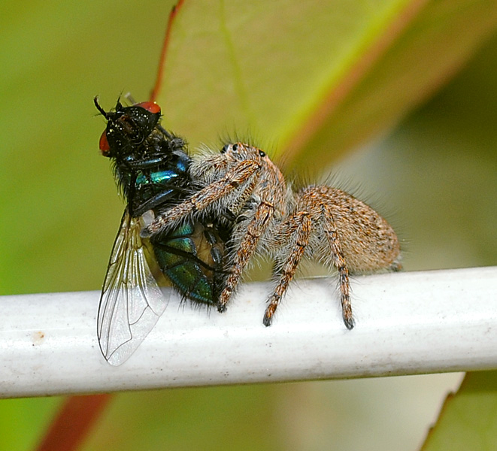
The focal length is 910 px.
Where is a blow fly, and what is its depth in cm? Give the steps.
Location: (157, 255)
Edges: (137, 347), (148, 101)
Size in pixels = √((148 - 137)² + (347 - 101)²) = 246 px
Physical size ≈ 1.0 cm
Distance from the camera = focal length × physical size / size in pixels = 910 × 1.0 / 246 = 3.7 cm
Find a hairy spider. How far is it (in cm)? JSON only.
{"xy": [283, 222], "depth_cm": 4.0}
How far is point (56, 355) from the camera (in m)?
0.033
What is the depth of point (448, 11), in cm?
4.2
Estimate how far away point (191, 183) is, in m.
0.038
